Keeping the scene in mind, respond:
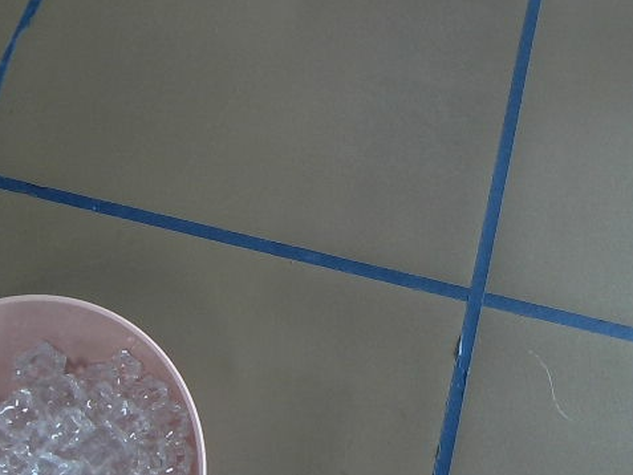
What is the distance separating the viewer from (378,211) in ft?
1.496

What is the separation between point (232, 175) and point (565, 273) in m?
0.256

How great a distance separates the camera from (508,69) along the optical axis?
0.487m

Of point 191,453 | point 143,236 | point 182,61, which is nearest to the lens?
point 191,453

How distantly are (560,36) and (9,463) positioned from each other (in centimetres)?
49.9

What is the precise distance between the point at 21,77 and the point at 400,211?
1.049ft

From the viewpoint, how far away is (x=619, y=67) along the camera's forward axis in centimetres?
48.4

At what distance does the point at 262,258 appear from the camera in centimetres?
44.9

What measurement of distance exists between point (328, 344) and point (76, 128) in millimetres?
259

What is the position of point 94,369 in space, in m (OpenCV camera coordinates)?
(-0.140, 0.084, 0.393)

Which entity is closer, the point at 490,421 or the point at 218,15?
the point at 490,421

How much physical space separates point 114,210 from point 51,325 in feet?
0.384

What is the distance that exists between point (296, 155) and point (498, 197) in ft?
0.510

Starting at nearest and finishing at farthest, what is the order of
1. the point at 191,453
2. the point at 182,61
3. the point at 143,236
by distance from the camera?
1. the point at 191,453
2. the point at 143,236
3. the point at 182,61

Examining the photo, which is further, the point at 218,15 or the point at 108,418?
the point at 218,15

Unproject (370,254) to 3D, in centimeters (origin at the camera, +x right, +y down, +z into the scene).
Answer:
(4.0, 1.2, 44.7)

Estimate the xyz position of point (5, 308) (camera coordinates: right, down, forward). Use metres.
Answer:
(-0.176, 0.040, 0.354)

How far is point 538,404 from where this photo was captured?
1.350 ft

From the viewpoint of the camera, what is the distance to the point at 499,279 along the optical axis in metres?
0.437

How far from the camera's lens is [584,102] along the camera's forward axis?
1.561 ft

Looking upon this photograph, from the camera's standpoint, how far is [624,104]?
0.474m

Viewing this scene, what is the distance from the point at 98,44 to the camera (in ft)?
1.661

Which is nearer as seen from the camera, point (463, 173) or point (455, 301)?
point (455, 301)
